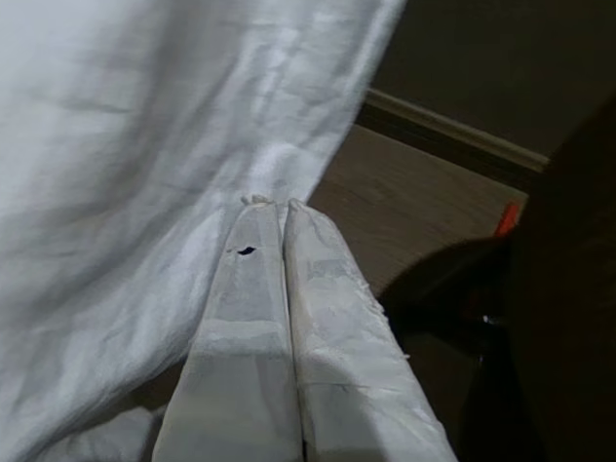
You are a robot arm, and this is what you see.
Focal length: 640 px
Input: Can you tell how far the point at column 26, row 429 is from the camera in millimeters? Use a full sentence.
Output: Relative to the camera, the point at column 26, row 429 sits at a depth of 186 millimeters.
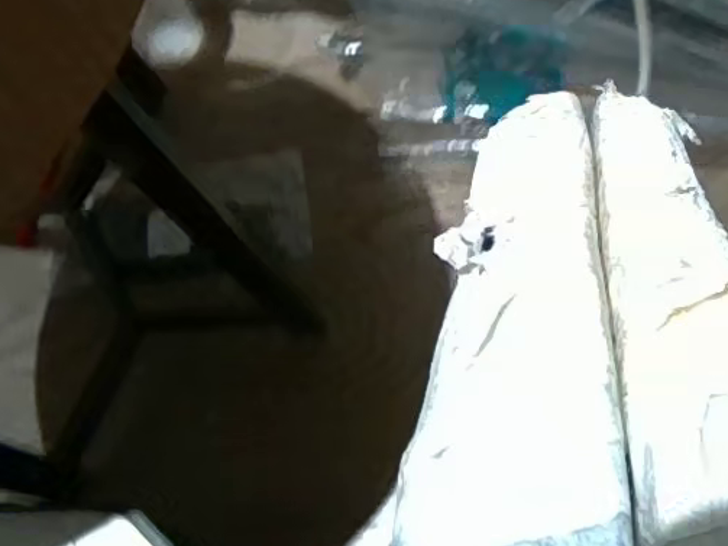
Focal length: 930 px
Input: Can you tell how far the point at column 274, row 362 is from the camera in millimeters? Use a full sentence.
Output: Relative to the camera, the point at column 274, row 362 sits at a depth of 798 millimeters.
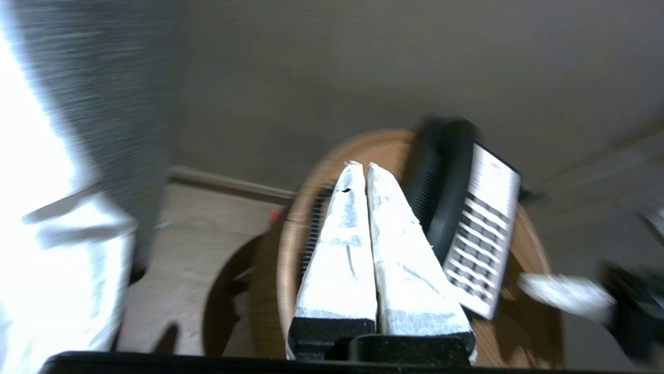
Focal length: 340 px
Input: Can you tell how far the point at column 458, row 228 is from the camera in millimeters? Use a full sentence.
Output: Relative to the camera, the point at column 458, row 228 sits at a depth of 377 millimeters.
